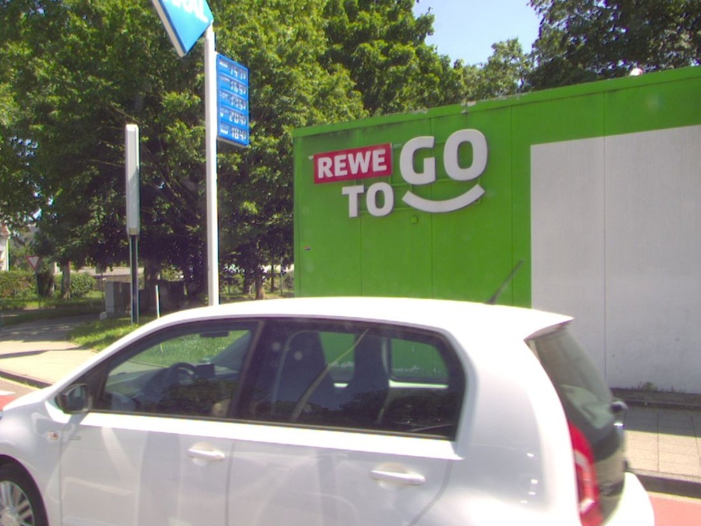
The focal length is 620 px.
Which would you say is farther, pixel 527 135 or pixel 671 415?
pixel 527 135

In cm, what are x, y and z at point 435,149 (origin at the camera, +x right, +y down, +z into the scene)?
(118, -156, 930)

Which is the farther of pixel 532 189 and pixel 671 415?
pixel 532 189

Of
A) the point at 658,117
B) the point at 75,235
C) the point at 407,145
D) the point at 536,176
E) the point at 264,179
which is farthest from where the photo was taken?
the point at 75,235

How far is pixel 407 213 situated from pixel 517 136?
1.78m

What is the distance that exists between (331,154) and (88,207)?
48.5 ft

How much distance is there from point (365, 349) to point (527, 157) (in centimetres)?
646

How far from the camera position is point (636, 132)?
8.38 meters

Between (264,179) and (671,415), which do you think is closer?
(671,415)

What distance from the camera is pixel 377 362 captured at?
3.18 metres

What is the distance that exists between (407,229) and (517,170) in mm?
1683

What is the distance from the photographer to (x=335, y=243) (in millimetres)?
9993

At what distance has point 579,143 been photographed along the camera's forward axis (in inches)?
339

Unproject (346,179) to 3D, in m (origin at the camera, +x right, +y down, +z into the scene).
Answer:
(-0.08, -1.25, 9.80)

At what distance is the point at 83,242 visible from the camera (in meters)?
20.8

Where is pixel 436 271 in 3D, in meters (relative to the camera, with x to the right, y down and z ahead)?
(1.20, 0.13, 9.30)

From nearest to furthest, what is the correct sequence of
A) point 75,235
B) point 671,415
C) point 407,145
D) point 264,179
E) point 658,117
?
point 671,415 < point 658,117 < point 407,145 < point 264,179 < point 75,235

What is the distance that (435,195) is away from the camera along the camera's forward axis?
933cm

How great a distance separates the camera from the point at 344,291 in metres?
9.94

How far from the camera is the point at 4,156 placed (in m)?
41.7

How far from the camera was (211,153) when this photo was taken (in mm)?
13778

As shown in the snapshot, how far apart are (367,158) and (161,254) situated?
18.8 m

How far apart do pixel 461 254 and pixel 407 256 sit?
0.79 m
